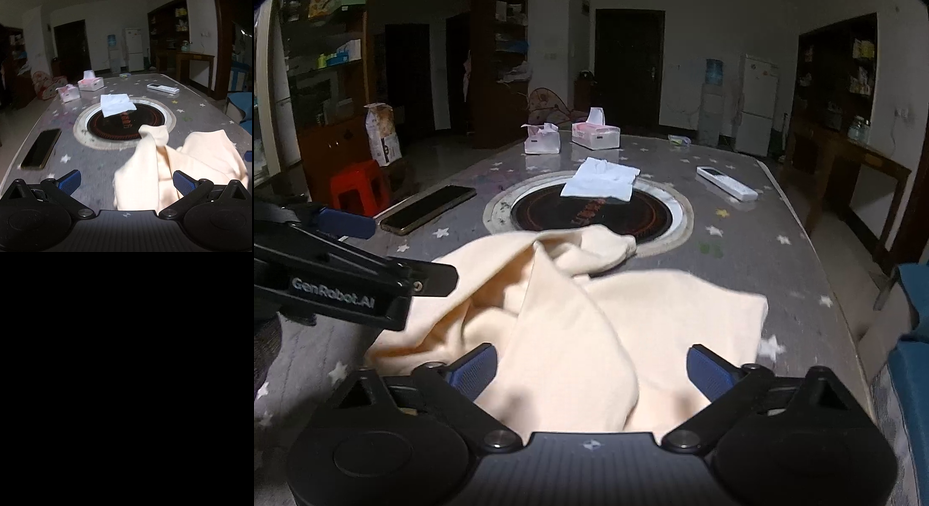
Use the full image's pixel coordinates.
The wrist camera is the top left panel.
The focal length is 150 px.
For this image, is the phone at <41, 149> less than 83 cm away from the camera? Yes
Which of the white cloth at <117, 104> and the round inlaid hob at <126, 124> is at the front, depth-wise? The round inlaid hob
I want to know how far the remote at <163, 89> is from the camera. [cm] Around 62.1 cm
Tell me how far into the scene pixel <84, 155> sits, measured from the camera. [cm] Around 31.5 cm
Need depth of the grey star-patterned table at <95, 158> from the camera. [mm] Around 303 mm
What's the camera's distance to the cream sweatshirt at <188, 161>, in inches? Around 8.7 in
